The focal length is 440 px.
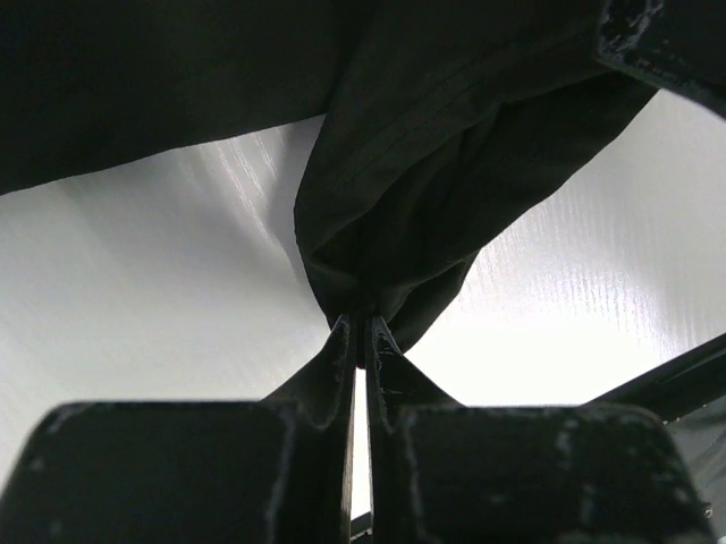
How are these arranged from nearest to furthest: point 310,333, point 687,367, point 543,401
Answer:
point 310,333 → point 543,401 → point 687,367

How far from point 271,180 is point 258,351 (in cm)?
6.3

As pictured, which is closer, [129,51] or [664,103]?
[129,51]

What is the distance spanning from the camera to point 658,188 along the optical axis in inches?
7.02

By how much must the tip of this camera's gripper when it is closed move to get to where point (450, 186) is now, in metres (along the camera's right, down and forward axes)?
(0.031, -0.047, 0.000)

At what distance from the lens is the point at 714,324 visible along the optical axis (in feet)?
0.709

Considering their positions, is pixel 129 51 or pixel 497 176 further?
pixel 497 176

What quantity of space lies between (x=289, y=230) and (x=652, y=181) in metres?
0.148

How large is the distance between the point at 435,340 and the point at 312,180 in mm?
84

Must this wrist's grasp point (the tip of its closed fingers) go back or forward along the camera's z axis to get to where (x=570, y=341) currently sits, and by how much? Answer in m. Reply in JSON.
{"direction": "forward", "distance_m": 0.047}

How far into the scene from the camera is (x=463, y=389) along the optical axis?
0.628ft

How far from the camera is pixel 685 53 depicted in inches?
3.11

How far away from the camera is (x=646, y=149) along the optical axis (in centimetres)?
17.0

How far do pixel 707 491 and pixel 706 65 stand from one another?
0.281m

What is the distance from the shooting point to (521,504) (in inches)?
1.13

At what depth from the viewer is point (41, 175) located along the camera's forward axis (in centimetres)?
12.3

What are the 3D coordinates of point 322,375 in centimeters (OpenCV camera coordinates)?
(-0.9, 2.3, 9.4)

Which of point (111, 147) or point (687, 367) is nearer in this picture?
point (111, 147)

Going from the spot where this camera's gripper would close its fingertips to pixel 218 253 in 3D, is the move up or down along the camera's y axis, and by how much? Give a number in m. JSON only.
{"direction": "up", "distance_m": 0.023}

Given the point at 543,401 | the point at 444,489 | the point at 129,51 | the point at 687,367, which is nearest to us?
the point at 444,489

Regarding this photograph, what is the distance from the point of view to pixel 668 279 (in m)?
0.198

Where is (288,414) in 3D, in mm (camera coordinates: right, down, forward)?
(-6, 12, 35)

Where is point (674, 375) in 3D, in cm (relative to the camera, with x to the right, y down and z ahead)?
(17.1, 5.8, 23.7)

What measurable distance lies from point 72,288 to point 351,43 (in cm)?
11.5

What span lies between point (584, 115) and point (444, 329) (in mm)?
93

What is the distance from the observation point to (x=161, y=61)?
0.119 m

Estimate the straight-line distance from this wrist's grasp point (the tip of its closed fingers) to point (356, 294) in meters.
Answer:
0.010
